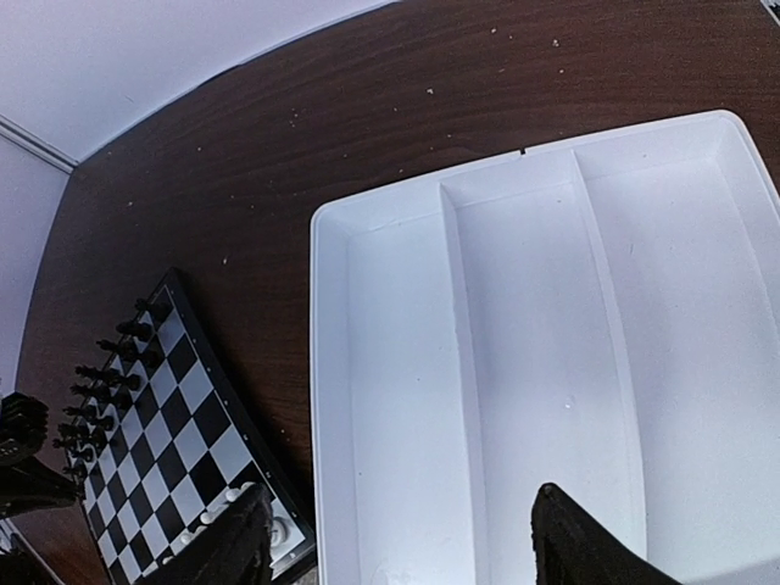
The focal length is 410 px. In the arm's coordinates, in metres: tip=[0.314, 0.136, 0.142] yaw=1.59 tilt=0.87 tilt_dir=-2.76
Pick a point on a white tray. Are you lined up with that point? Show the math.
White tray: pixel (551, 313)
Where the gripper would land if it went straight down: (497, 472)
Error right in the image ≈ 0.037 m
Error up in the image ≈ 0.083 m
Image right, in the arm's axes = (cos(yaw), sin(yaw)) = (cos(1.59), sin(1.59)) = (-0.019, 1.000)
Image up, in the arm's axes = (-sin(yaw), cos(yaw)) = (-1.000, -0.019)
Move = error right × image right + error up × image up = 0.037 × (-0.019, 1.000) + 0.083 × (-1.000, -0.019) = (-0.084, 0.035) m
New position = tip + move = (0.314, 0.136) + (-0.084, 0.035) = (0.230, 0.171) m
Length of the move = √((-0.084)² + 0.035²) = 0.091 m
Lined up (within 0.02 m)? 0.091 ≥ 0.02, so no
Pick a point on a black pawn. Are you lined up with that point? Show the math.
Black pawn: pixel (137, 329)
Where the gripper would land if it went straight down: (497, 472)
Error right in the image ≈ -0.300 m
Error up in the image ≈ 0.107 m
Image right, in the arm's axes = (cos(yaw), sin(yaw)) = (cos(1.59), sin(1.59)) = (-0.019, 1.000)
Image up, in the arm's axes = (-sin(yaw), cos(yaw)) = (-1.000, -0.019)
Move = error right × image right + error up × image up = -0.300 × (-0.019, 1.000) + 0.107 × (-1.000, -0.019) = (-0.101, -0.302) m
New position = tip + move = (0.314, 0.136) + (-0.101, -0.302) = (0.213, -0.166) m
Length of the move = √((-0.101)² + (-0.302)²) = 0.318 m
Lined up (within 0.02 m)? 0.318 ≥ 0.02, so no
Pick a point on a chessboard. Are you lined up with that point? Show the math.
Chessboard: pixel (183, 444)
Where the gripper would land if it went straight down: (497, 472)
Error right in the image ≈ -0.232 m
Error up in the image ≈ 0.010 m
Image right, in the arm's axes = (cos(yaw), sin(yaw)) = (cos(1.59), sin(1.59)) = (-0.019, 1.000)
Image up, in the arm's axes = (-sin(yaw), cos(yaw)) = (-1.000, -0.019)
Move = error right × image right + error up × image up = -0.232 × (-0.019, 1.000) + 0.010 × (-1.000, -0.019) = (-0.006, -0.232) m
New position = tip + move = (0.314, 0.136) + (-0.006, -0.232) = (0.308, -0.096) m
Length of the move = √((-0.006)² + (-0.232)²) = 0.232 m
Lined up (within 0.02 m)? 0.232 ≥ 0.02, so no
